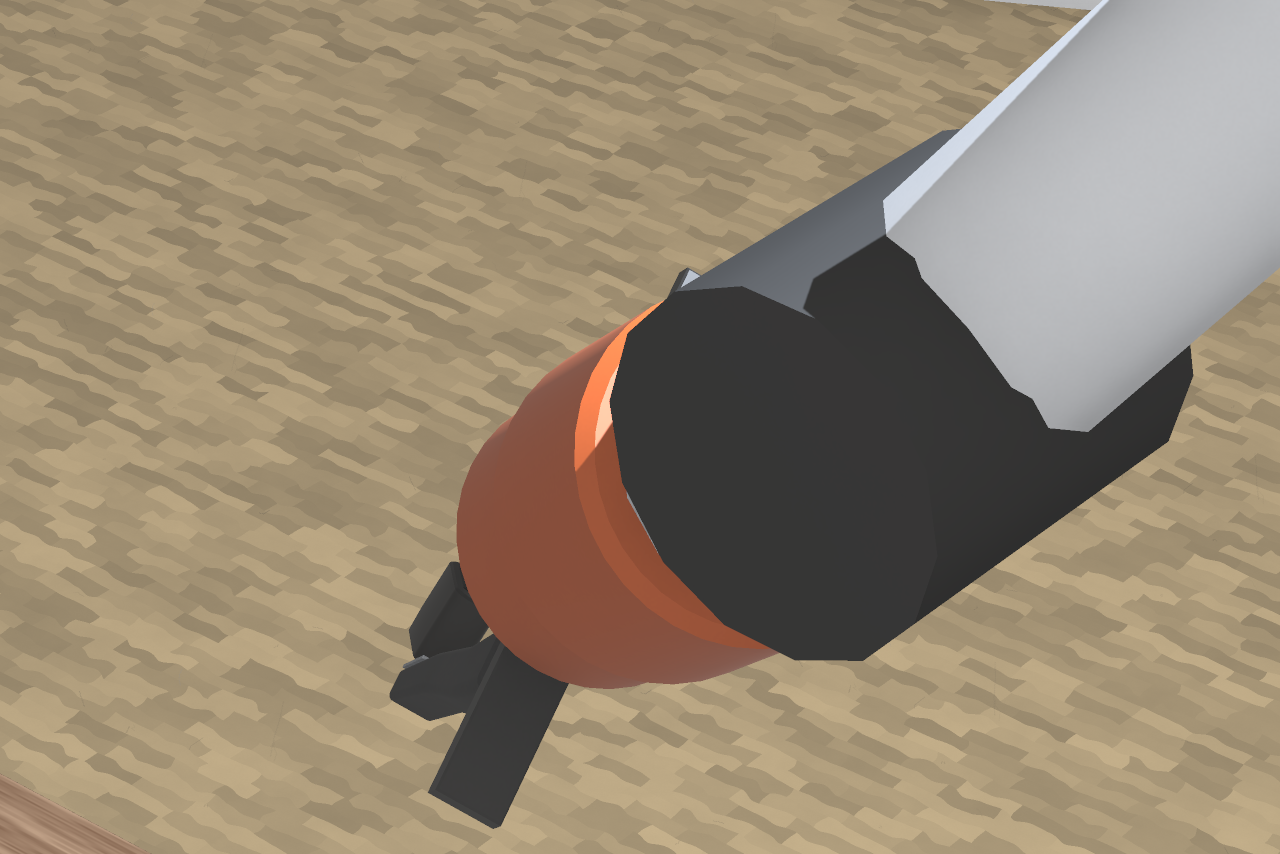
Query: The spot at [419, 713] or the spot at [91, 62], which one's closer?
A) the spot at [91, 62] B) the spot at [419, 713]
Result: B)
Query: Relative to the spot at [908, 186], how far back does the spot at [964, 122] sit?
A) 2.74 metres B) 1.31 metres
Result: A)
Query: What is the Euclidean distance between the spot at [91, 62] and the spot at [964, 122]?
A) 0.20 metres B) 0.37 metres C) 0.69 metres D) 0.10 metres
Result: C)
